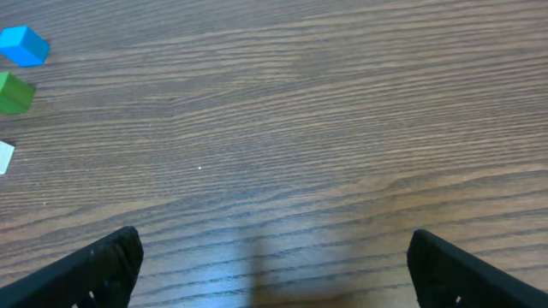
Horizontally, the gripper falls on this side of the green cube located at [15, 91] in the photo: right
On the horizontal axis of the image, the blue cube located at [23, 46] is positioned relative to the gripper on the left.
